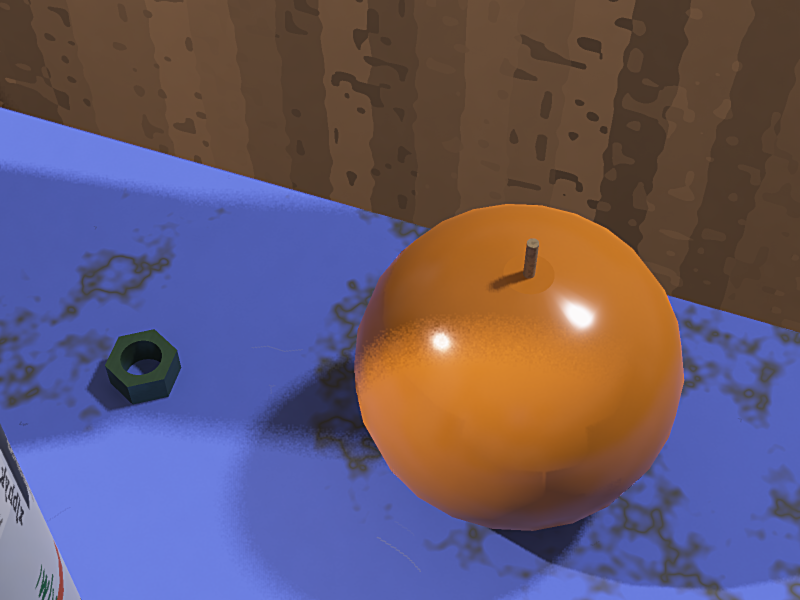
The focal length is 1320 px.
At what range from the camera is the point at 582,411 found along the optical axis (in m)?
0.27

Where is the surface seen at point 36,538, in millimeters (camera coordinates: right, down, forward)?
(-61, 40, 221)

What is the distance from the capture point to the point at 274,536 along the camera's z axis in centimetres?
31.6

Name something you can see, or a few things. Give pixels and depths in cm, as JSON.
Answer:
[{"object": "nut", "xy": [137, 352], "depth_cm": 34.3}]

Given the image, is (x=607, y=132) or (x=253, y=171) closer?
(x=607, y=132)

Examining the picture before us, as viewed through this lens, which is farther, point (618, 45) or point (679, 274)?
point (679, 274)

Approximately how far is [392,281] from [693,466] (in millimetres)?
95

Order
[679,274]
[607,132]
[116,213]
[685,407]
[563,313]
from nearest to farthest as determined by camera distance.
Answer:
[563,313] → [685,407] → [116,213] → [607,132] → [679,274]

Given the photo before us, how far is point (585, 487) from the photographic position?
0.912 feet

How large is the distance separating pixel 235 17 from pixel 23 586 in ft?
2.05

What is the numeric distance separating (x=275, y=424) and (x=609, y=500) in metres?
0.09

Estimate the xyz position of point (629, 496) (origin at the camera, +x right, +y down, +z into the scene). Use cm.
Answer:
(5.6, 4.8, 32.2)

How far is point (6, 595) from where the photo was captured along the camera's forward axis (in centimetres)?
21.0

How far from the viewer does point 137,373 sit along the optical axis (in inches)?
13.54

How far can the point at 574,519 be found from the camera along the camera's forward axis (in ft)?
0.96

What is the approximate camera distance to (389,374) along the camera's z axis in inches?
11.07

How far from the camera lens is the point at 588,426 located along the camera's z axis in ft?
0.89
